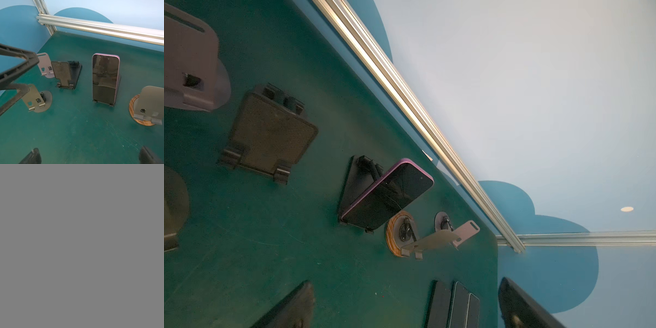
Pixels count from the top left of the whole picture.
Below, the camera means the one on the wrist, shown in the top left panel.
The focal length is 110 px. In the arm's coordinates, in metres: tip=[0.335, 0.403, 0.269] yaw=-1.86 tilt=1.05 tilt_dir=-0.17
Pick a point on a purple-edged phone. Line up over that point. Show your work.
Purple-edged phone: at (105, 79)
Where the gripper would land: (105, 162)
Offset right in the image ~ 0.023 m
Offset up in the image ~ 0.185 m
Image right, in the arm's axes = (cos(yaw), sin(yaw)) = (cos(-1.86), sin(-1.86)) = (-0.285, -0.958)
Image up, in the arm's axes = (-sin(yaw), cos(yaw)) = (0.958, -0.285)
Move = offset right * image right + offset up * image up = 0.023 * (-0.285, -0.958) + 0.185 * (0.958, -0.285) = (0.171, -0.075) m
Goal = tip + move = (0.335, 0.403) + (0.171, -0.075) = (0.506, 0.328) m
Length of the move = sqrt(0.171**2 + (-0.075)**2) = 0.187 m
Already lined up (within 0.02 m)? 0.187 >= 0.02, so no
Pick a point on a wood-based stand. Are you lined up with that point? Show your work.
Wood-based stand: at (151, 100)
Where the gripper would land: (105, 162)
Offset right in the image ~ 0.122 m
Offset up in the image ~ 0.112 m
Image right, in the arm's axes = (cos(yaw), sin(yaw)) = (cos(-1.86), sin(-1.86)) = (-0.285, -0.958)
Image up, in the arm's axes = (-sin(yaw), cos(yaw)) = (0.958, -0.285)
Move = offset right * image right + offset up * image up = 0.122 * (-0.285, -0.958) + 0.112 * (0.958, -0.285) = (0.073, -0.149) m
Goal = tip + move = (0.335, 0.403) + (0.073, -0.149) = (0.408, 0.254) m
Length of the move = sqrt(0.073**2 + (-0.149)**2) = 0.166 m
Lined up (within 0.02 m)? 0.166 >= 0.02, so no
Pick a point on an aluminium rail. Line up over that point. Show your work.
Aluminium rail: at (135, 32)
Where the gripper would land: (105, 162)
Offset right in the image ~ 0.142 m
Offset up in the image ~ 0.355 m
Image right, in the arm's axes = (cos(yaw), sin(yaw)) = (cos(-1.86), sin(-1.86)) = (-0.285, -0.958)
Image up, in the arm's axes = (-sin(yaw), cos(yaw)) = (0.958, -0.285)
Move = offset right * image right + offset up * image up = 0.142 * (-0.285, -0.958) + 0.355 * (0.958, -0.285) = (0.300, -0.237) m
Goal = tip + move = (0.335, 0.403) + (0.300, -0.237) = (0.635, 0.166) m
Length of the move = sqrt(0.300**2 + (-0.237)**2) = 0.382 m
Already lined up (within 0.02 m)? 0.382 >= 0.02, so no
